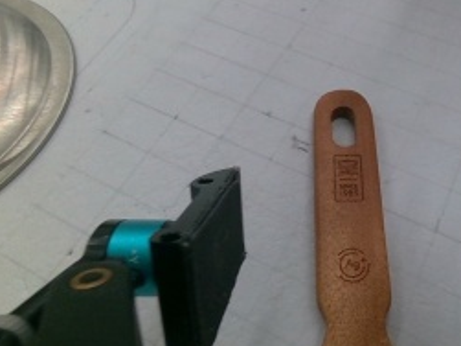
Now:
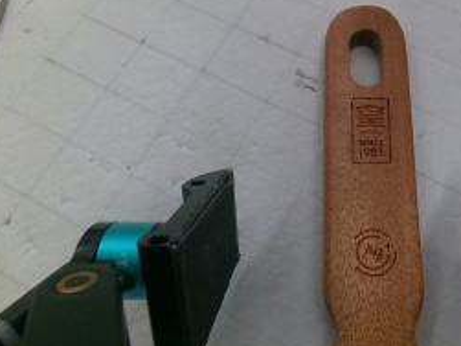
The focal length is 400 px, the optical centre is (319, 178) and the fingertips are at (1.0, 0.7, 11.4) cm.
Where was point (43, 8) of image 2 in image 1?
[100, 94]
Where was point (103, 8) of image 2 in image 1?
[146, 93]
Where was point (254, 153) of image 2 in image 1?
[261, 198]
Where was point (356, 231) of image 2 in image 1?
[339, 249]
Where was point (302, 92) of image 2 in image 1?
[296, 153]
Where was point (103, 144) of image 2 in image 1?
[145, 193]
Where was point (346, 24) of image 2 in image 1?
[328, 103]
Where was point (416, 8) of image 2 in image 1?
[380, 90]
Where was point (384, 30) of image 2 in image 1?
[356, 106]
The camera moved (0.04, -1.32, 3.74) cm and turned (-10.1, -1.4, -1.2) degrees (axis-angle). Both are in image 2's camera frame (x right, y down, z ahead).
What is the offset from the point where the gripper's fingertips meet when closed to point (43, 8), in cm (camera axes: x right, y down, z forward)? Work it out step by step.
In image 1: (100, 94)
Lens distortion: small
Without the rotation = (100, 94) rotated by (10.1, 1.4, 1.2) degrees = (103, 14)
Disparity in x = 103 − 43 = 60 px
Pixels from centre = 103 − 319 = -216 px
Depth = (focal length × move right − pixels from centre × move ahead) / disparity = (400 × 0.04 − (-216) × 3.74) / 60 = (16 − (-807.84)) / 60 = 823.84 / 60 = 13.7 cm
Right of the camera ≈ -9.6 cm
Down from the camera ≈ -5.9 cm
Offset = (right, down, depth) − fingertips = (-9.6, -5.9, 13.7) − (1.0, 0.7, 11.4) = (-10.6, -6.6, 2.3) cm
Between the fingers? no
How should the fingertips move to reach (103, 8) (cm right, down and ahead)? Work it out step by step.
In image 1: (146, 93)
Lens distortion: small
Without the rotation = (146, 93) rotated by (10.1, 1.4, 1.2) degrees = (151, 13)
Disparity in x = 151 − 103 = 48 px
Pixels from centre = 151 − 319 = -168 px
Depth = (focal length × move right − pixels from centre × move ahead) / disparity = (400 × 0.04 − (-168) × 3.74) / 48 = (16 − (-628.32)) / 48 = 644.32 / 48 = 13.4 cm
Right of the camera = (x − centre x) × depth / focal length = (103 − 319) × 13.4 / 400 = -7.2 cm
Down from the camera = (y − centre y) × depth / focal length = (8 − 178) × 13.4 / 400 = -5.7 cm
Offset = (right, down, depth) − fingertips = (-7.2, -5.7, 13.4) − (1.0, 0.7, 11.4) = (-8.2, -6.4, 2.0) cm
Between the fingers? no
